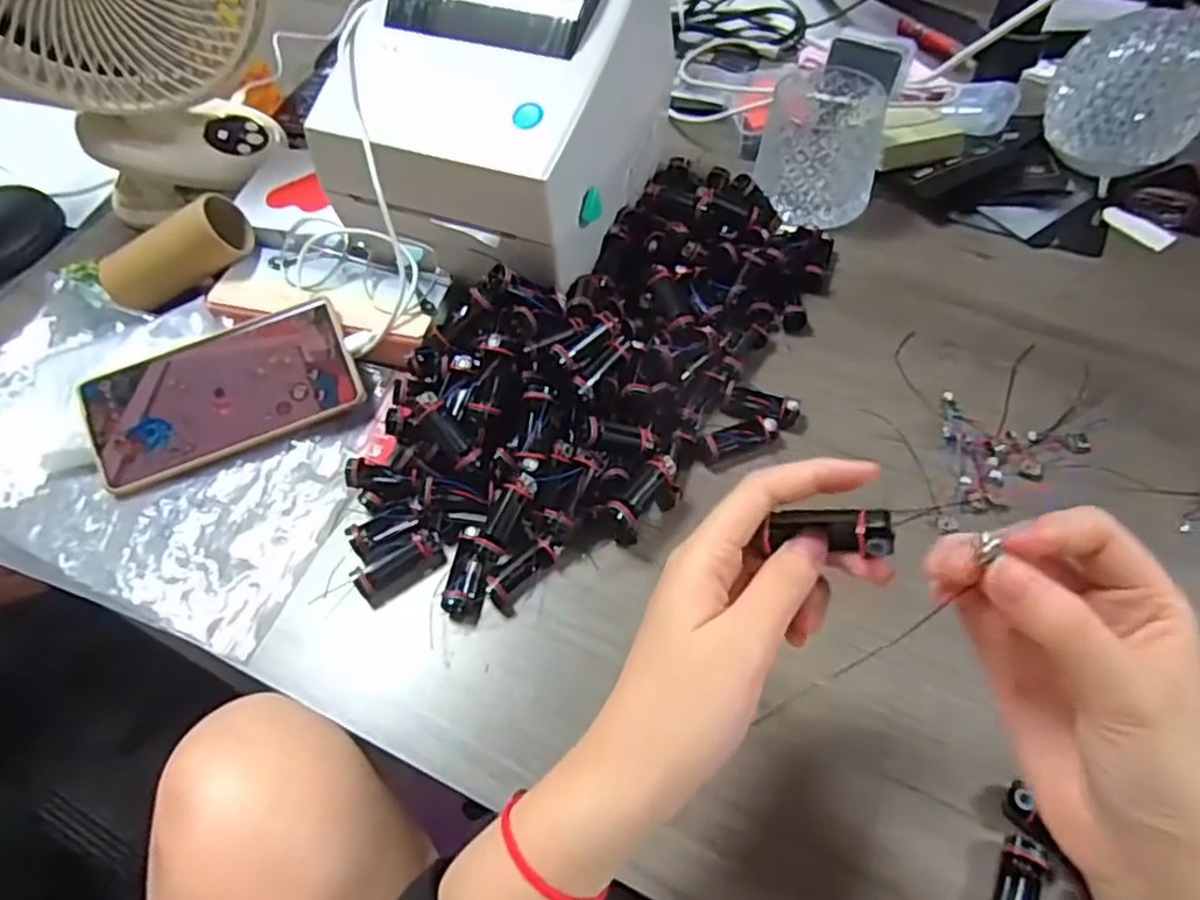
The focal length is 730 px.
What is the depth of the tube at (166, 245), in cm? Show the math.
Edges: (109, 296), (242, 212)
Physical span across the view ≈ 10.8 cm
Span in the image = √((242 - 109)² + (296 - 212)²) = 157 px
Depth = focal length · physical span / span in the image = 730 · 10.8 / 157 = 50.2 cm
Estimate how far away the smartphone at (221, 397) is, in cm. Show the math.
Edges: (92, 444), (349, 353)
Physical span across the view ≈ 17.0 cm
Span in the image = √((349 - 92)² + (444 - 353)²) = 273 px
Depth = focal length · physical span / span in the image = 730 · 17.0 / 273 = 45.5 cm
